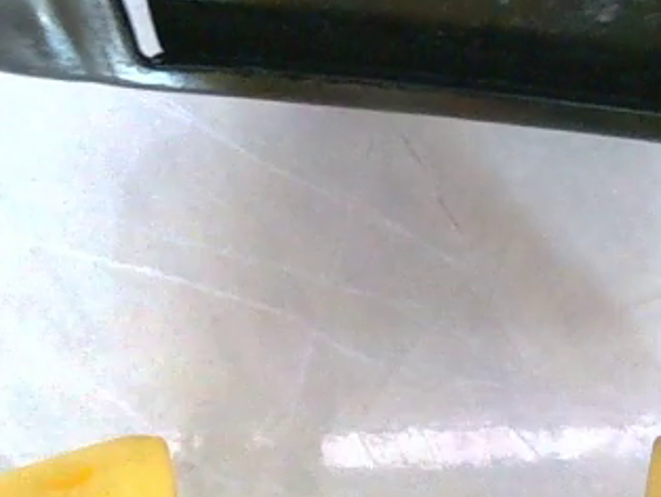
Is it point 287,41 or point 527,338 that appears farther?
point 527,338

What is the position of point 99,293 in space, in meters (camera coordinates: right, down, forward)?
(-0.030, 0.006, 0.114)

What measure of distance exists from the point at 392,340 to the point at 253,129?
34 mm

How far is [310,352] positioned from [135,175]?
33mm

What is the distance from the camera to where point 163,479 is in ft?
0.307

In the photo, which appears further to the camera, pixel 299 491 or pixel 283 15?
pixel 299 491

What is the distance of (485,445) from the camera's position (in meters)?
0.119

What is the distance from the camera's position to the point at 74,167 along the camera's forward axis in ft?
0.358

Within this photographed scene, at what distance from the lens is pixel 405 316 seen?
11.3 centimetres

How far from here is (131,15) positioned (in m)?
0.067

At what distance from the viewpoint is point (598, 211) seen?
0.107 metres

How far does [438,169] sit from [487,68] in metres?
0.038

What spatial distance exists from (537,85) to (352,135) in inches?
1.54

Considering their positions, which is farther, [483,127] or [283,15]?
[483,127]

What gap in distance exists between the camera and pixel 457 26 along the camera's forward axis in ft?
0.214

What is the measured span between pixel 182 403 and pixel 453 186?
0.048 meters

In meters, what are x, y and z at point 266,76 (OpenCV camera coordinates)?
(-0.005, -0.015, 0.071)

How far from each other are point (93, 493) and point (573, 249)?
0.214 feet

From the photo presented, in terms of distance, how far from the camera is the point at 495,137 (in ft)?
0.344

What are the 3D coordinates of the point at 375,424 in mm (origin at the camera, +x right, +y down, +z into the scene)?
(7, 24, 119)

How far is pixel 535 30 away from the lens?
6.4cm
